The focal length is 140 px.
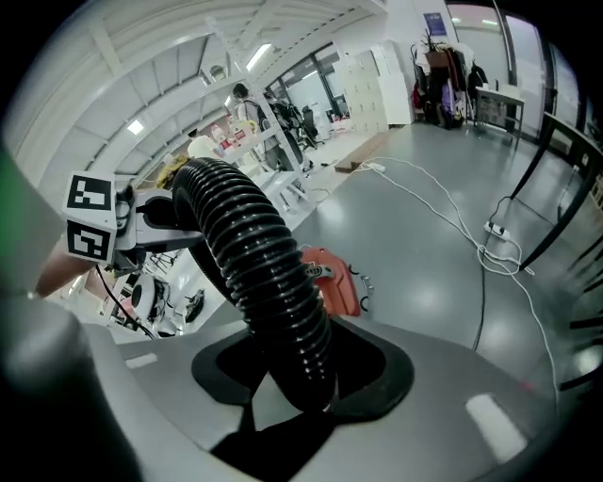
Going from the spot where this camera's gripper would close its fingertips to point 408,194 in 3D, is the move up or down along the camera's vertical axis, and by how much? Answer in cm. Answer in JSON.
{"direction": "up", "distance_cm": 44.2}

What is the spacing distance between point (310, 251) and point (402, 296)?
55.0cm

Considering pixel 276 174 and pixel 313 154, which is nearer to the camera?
pixel 276 174

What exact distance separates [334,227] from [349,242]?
0.18 metres

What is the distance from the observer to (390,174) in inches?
45.31

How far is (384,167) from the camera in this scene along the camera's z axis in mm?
1260

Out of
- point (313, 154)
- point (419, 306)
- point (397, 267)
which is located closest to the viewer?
point (419, 306)

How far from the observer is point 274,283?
0.235 ft

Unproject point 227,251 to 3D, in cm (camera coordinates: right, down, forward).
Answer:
(-4.2, 0.4, 7.5)

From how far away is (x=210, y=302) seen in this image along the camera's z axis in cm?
124.2

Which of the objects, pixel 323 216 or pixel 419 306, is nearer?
pixel 419 306

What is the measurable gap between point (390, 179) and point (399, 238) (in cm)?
68.4

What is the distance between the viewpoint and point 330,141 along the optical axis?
11.288ft

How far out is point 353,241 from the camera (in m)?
0.90

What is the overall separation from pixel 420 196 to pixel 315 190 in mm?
1474

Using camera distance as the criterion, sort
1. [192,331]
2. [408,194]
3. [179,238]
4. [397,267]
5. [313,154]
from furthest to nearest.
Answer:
[313,154]
[192,331]
[408,194]
[397,267]
[179,238]

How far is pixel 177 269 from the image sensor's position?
3.368ft

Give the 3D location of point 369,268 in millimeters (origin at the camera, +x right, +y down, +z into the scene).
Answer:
(383, 140, 749)

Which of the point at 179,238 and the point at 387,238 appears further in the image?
the point at 387,238

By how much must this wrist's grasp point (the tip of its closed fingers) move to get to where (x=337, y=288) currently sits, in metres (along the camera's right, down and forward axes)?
(0.095, 0.056, 0.227)

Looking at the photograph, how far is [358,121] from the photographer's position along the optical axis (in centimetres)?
268.7

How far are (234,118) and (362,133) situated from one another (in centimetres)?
352.9

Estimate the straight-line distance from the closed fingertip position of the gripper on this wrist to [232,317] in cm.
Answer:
106.9

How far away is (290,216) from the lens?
5.191 ft

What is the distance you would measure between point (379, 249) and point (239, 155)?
1.02m

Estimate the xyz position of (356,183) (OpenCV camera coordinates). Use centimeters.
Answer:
(53.4, -59.2, 127.0)

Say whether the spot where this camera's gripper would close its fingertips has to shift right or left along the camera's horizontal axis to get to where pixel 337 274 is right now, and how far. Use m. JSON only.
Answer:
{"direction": "right", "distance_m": 0.100}
